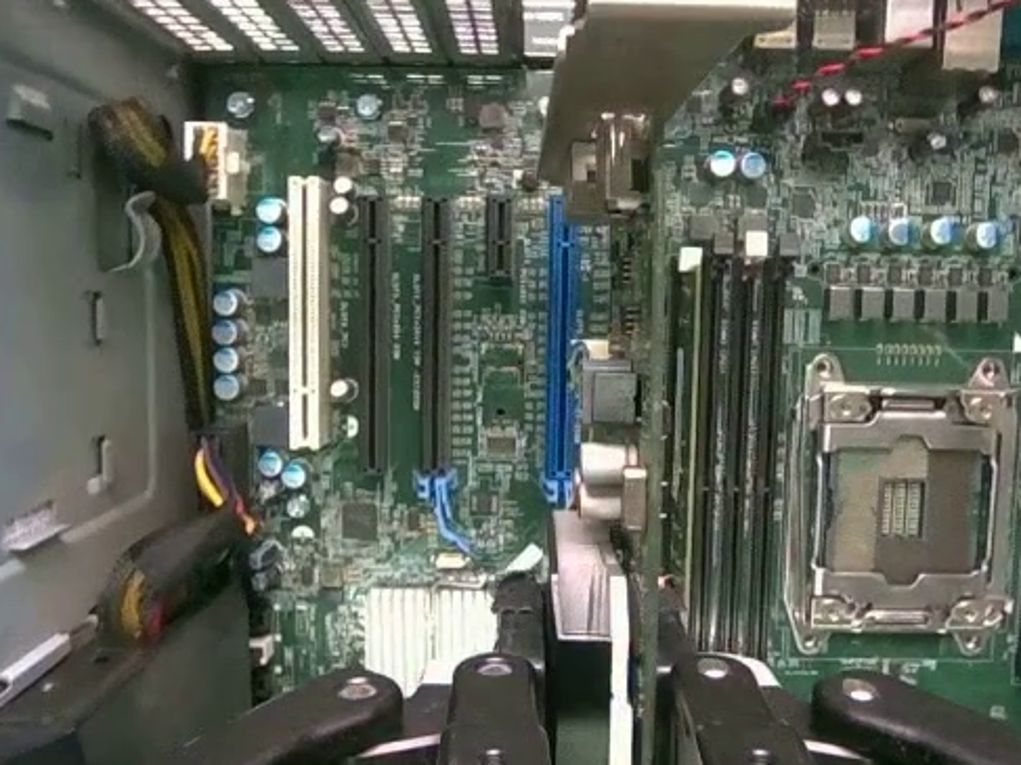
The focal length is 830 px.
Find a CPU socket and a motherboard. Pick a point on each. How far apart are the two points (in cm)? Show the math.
CPU socket: pixel (902, 470), depth ≈ 27.3 cm
Motherboard: pixel (898, 242), depth ≈ 26.2 cm
Offset in the image plane ≈ 7.5 cm
Depth offset = 27.3 − 26.2 = 1.1 cm
Distance = √(offset in the image plane² + depth offset²) = √(7.5² + 1.1²) = 7.6 cm
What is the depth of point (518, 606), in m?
0.136
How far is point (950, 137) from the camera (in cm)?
26.7
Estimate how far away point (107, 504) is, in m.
0.221
